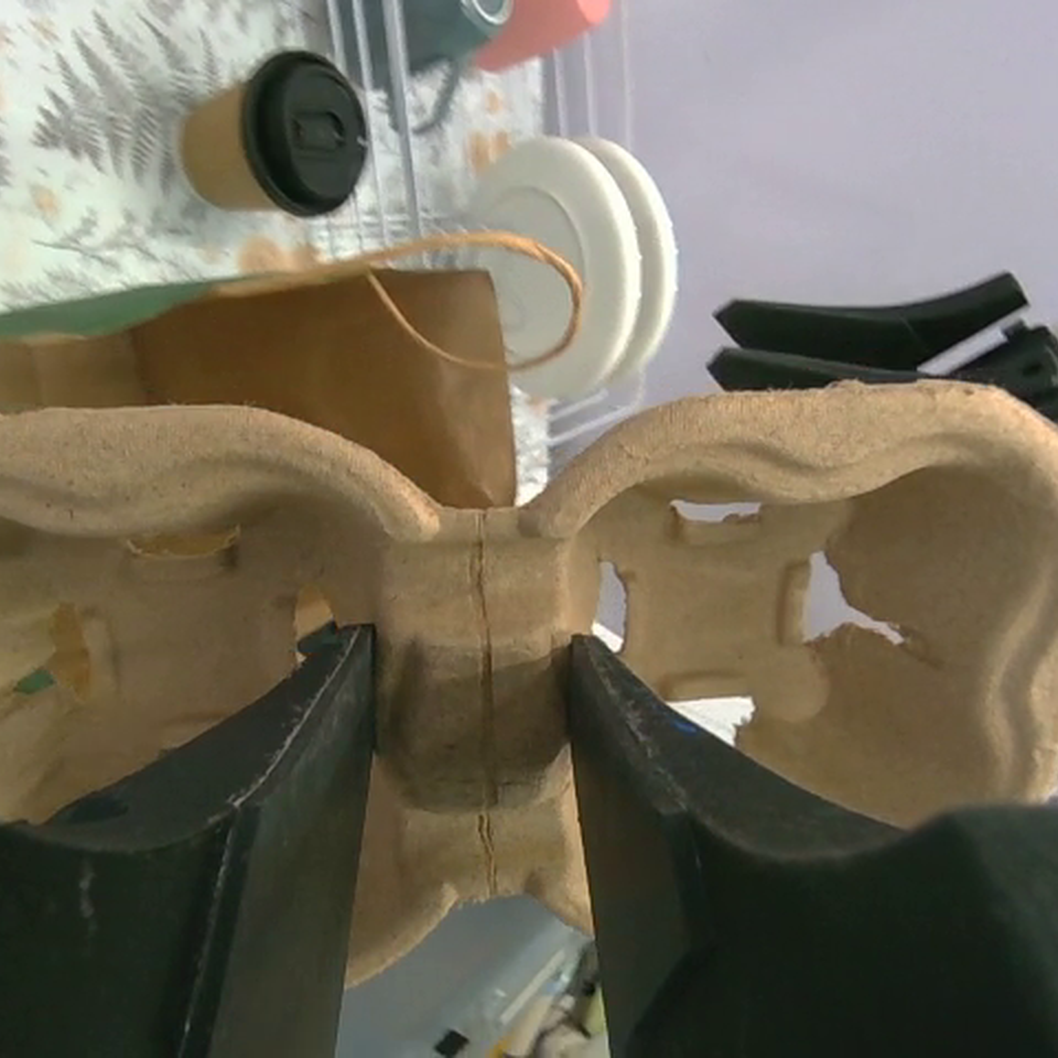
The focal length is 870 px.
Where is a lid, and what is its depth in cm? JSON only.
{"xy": [305, 122], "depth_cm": 48.1}
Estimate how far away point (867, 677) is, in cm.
17.8
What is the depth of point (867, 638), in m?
0.181
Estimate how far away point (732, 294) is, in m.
0.830
